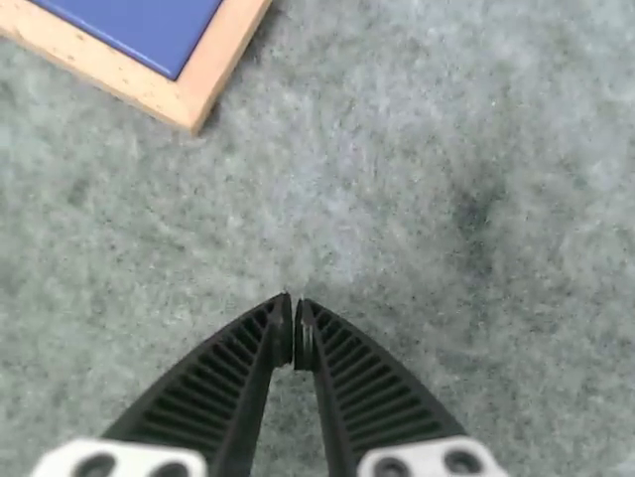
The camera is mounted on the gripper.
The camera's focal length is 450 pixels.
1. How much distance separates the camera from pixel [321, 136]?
14.0 cm
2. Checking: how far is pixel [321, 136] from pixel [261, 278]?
4.8 cm
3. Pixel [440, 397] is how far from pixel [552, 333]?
4.5 cm
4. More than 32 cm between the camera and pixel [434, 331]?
no
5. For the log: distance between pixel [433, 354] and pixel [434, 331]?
0.7 cm
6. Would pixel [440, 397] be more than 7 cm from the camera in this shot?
yes
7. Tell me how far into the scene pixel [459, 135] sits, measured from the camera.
15.0 cm
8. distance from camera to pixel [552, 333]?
15.2 cm
